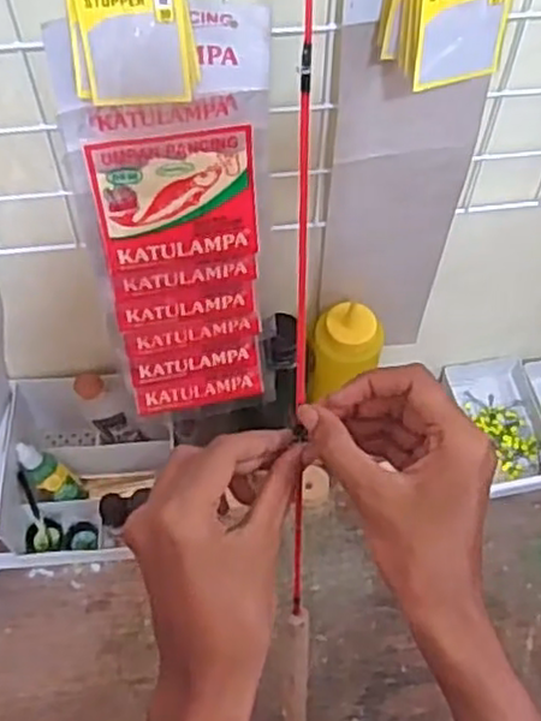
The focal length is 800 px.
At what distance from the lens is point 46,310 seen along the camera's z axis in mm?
705

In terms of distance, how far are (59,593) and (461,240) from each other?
1.890ft

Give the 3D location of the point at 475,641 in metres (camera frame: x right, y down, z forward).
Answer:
(0.095, 0.128, 0.378)

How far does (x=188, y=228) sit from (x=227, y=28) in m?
0.136

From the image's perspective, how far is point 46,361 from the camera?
0.728 m

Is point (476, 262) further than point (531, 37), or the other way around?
point (476, 262)

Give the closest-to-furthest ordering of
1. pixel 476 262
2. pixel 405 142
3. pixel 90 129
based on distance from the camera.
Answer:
pixel 90 129, pixel 405 142, pixel 476 262

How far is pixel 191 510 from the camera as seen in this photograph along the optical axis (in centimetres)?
38.6

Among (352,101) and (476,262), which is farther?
(476,262)

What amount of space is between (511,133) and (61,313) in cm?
40.2

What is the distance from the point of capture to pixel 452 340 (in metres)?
0.973

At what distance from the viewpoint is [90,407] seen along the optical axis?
72.9cm

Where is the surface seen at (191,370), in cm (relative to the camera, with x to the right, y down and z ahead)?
(-6.1, 0.6, 62.9)

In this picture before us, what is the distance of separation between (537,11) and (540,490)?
1.567 ft

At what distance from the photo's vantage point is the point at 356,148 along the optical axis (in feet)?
1.673

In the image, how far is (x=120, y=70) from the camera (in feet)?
1.297

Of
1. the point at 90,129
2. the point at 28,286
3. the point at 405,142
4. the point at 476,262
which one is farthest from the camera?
the point at 476,262

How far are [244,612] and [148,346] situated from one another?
10.24 inches

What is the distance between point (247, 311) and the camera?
589mm

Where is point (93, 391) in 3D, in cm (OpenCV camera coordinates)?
(-15.6, 2.5, 71.9)

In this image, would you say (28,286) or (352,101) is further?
(28,286)

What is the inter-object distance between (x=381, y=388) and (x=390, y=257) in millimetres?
256

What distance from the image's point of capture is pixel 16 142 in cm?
50.8
